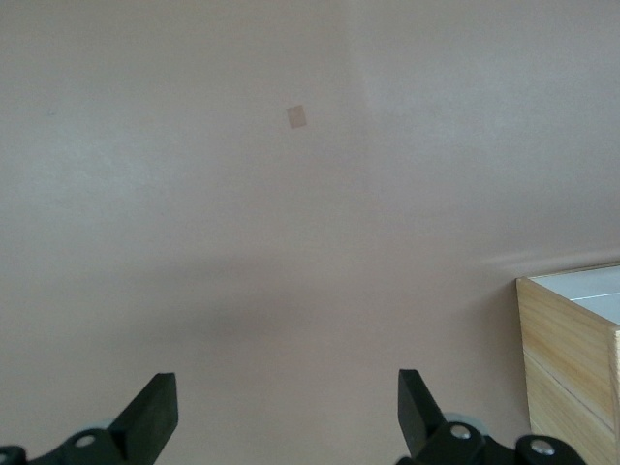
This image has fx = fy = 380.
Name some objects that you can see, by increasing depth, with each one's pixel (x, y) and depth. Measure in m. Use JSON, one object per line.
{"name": "light wooden box", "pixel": [571, 320], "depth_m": 0.432}
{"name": "small beige square", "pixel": [296, 117], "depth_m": 0.538}

